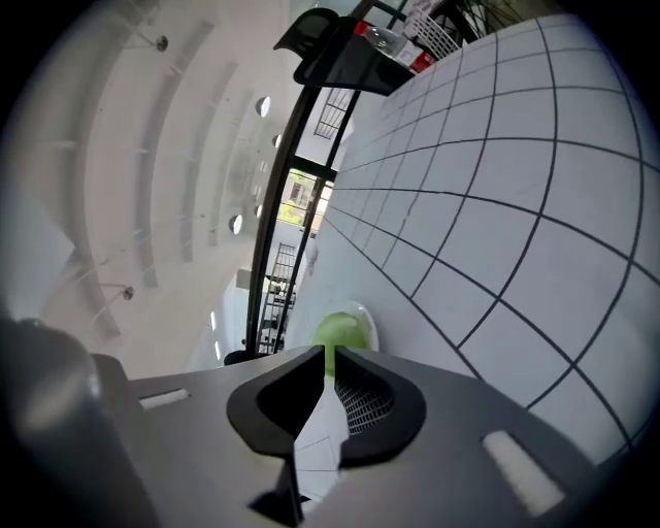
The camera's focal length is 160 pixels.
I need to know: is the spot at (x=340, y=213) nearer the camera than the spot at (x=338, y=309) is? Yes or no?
No
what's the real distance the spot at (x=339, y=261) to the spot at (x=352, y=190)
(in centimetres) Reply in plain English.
The spot at (x=339, y=261) and the spot at (x=352, y=190) are 20.0 cm apart.
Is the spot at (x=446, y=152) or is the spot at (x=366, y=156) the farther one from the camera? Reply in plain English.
In this photo, of the spot at (x=446, y=152) and the spot at (x=366, y=156), the more distant one is the spot at (x=366, y=156).
